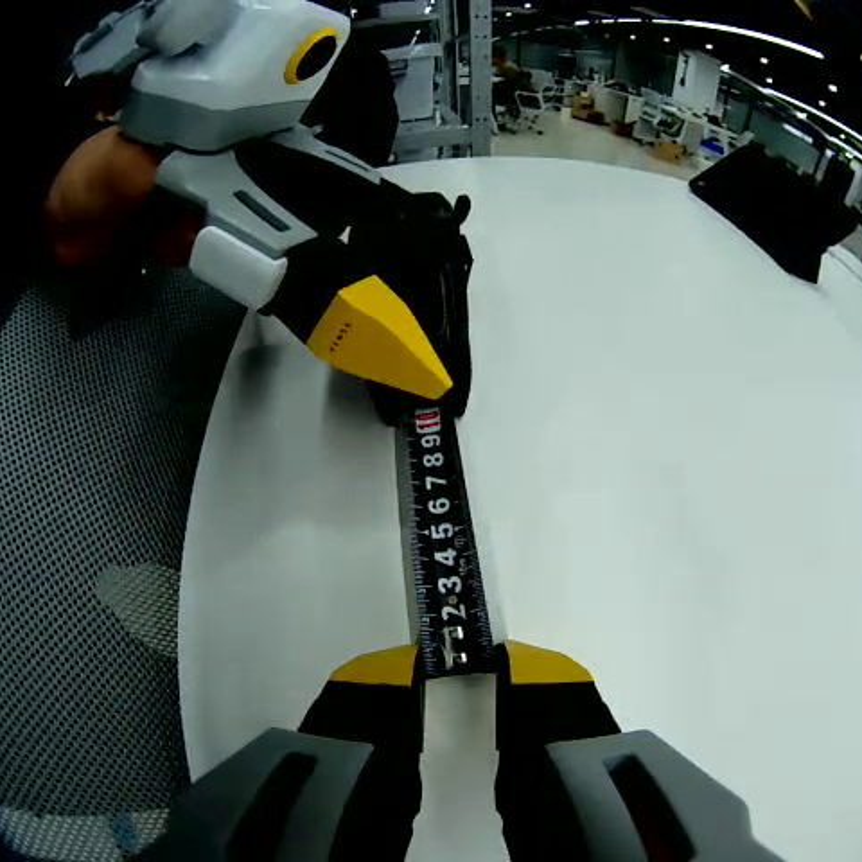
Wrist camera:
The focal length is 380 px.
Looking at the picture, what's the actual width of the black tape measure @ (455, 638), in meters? 0.022 m
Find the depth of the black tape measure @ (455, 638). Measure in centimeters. 10.7 cm
